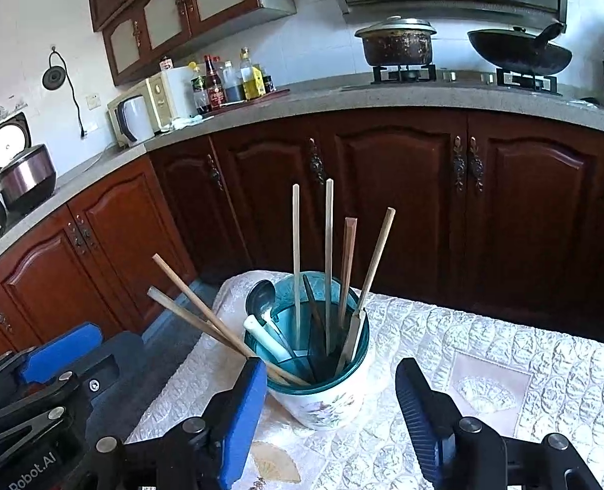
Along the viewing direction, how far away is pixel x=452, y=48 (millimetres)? about 932 millimeters
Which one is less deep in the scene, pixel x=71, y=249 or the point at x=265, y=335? the point at x=265, y=335
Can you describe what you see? I see a kitchen with dark reddish-brown cabinets, a pot and a wok on the stove, and a container of chopsticks and other utensils on a white-covered table between my grippers.
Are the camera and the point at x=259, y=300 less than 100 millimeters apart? no
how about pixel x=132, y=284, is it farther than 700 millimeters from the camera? yes
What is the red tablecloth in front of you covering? The tablecloth is white, not red.
